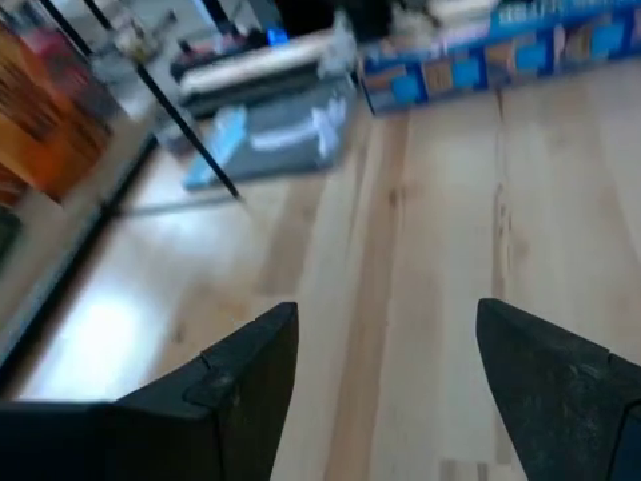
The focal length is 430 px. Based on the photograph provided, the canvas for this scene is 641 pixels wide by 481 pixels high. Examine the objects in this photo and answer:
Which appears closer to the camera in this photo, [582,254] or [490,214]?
[582,254]

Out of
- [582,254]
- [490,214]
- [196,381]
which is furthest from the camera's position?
[490,214]

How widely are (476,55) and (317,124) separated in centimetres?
19.8

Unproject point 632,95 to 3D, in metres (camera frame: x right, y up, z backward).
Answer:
(0.288, 0.134, -0.381)

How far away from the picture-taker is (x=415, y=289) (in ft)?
1.13

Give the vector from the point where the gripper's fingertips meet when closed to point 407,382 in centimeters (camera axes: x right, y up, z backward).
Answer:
(4.5, -7.9, -18.9)

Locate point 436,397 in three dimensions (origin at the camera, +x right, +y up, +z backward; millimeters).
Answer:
(77, -105, -284)

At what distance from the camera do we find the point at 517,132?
0.41 meters

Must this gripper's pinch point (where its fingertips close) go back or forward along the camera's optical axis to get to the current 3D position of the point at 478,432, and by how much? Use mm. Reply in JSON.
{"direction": "forward", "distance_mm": 152}

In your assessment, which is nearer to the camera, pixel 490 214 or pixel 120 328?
pixel 490 214

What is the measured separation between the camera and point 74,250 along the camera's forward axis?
1.868ft

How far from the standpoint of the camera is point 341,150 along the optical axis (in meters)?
0.50

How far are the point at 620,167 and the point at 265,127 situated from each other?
16.44 inches

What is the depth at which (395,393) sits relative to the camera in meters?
0.30

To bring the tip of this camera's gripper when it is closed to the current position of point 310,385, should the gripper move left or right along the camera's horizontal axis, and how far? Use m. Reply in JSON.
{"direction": "left", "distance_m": 0.023}

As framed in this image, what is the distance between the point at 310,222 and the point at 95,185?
194 millimetres

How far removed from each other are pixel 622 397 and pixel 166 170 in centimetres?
64.7

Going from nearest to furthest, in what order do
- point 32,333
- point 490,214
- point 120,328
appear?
point 490,214 → point 120,328 → point 32,333

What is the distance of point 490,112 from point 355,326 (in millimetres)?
270

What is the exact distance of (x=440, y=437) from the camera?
267 millimetres

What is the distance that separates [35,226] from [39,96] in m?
0.10

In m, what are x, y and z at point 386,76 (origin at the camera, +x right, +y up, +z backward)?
(0.074, 0.183, -0.480)

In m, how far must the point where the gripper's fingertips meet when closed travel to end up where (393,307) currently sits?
0.24

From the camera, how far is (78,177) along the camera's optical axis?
1.210 ft

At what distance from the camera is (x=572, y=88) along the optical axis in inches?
16.44

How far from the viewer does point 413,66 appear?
18.21 inches

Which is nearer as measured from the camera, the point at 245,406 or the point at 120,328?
the point at 245,406
